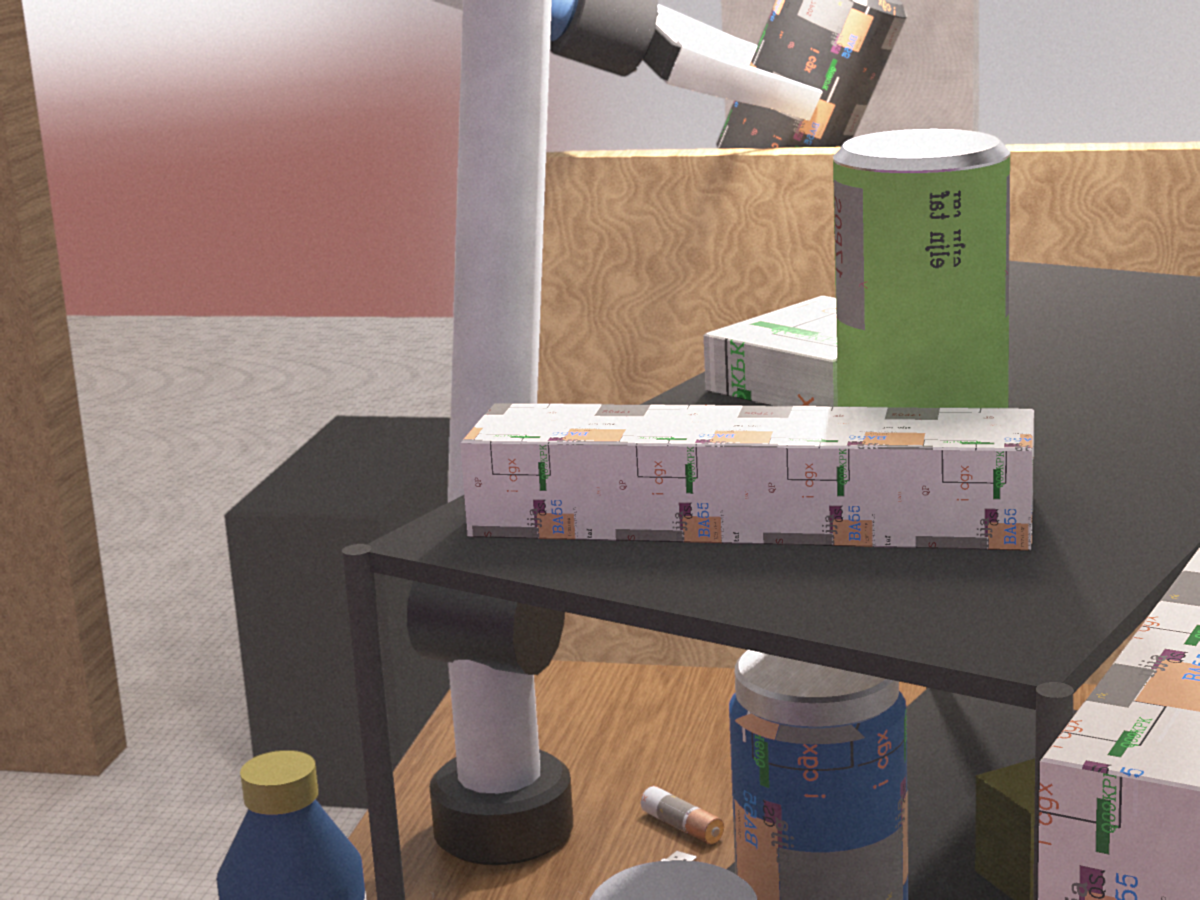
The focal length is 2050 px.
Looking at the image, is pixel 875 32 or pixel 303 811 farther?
pixel 875 32

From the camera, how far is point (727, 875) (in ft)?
2.71

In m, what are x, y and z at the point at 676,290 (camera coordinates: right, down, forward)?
(0.050, -0.104, 1.342)

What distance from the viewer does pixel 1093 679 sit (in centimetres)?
136.3

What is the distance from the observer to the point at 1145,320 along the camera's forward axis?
0.97 metres

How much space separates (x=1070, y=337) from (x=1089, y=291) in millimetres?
87

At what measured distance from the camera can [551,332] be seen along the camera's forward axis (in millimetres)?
1371

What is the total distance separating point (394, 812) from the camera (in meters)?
0.77

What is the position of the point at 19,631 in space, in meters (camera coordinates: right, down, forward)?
(-0.870, 0.272, 3.076)

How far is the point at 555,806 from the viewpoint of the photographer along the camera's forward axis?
1.05 meters

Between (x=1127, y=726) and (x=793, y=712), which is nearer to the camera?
(x=1127, y=726)

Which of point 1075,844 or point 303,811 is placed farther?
point 303,811

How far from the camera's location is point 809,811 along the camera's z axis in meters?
0.90

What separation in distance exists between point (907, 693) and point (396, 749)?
1.81 m

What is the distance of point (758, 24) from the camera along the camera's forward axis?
11.304ft

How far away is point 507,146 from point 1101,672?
60.6 cm

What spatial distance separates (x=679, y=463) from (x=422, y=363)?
457.2 centimetres
